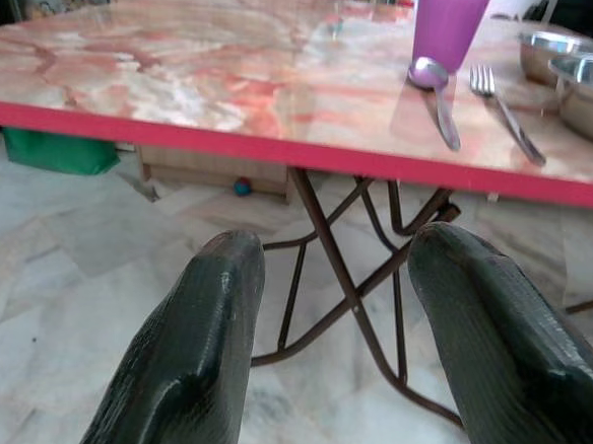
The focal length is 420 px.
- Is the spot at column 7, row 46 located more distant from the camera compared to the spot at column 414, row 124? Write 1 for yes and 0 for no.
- 1
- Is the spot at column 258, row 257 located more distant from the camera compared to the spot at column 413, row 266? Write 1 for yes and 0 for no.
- 1
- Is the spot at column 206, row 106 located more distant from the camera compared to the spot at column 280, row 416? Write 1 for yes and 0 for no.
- 0
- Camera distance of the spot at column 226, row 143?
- approx. 0.283 m
